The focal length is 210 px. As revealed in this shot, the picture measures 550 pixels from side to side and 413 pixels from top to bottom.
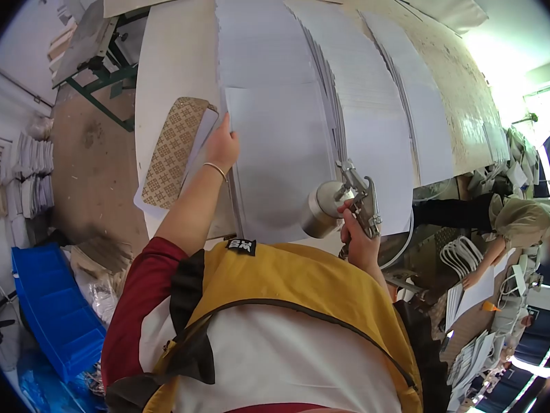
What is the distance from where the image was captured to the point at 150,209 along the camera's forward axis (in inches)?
18.87

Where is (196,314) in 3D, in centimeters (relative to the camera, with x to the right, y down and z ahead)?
(-7.6, 10.4, 17.6)

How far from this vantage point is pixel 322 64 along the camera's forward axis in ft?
1.737

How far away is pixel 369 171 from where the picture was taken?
1.779ft

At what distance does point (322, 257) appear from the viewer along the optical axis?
11.76 inches

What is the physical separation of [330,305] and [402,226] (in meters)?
0.556

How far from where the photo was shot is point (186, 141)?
0.496m

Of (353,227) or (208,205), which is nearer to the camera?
(353,227)

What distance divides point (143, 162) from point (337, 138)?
543mm

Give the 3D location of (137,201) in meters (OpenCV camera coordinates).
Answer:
(-0.364, -0.012, 0.476)

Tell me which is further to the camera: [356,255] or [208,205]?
[208,205]

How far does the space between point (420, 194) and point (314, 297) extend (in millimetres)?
1689

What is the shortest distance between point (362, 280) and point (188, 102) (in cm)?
58.0

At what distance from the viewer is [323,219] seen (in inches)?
16.40

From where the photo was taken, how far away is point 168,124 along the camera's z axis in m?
0.489

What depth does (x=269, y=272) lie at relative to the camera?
0.791 feet

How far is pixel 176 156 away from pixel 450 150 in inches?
41.31

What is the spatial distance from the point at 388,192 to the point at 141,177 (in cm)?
70.4

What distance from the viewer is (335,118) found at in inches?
21.61

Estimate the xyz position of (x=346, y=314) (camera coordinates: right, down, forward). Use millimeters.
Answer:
(80, 122, 205)
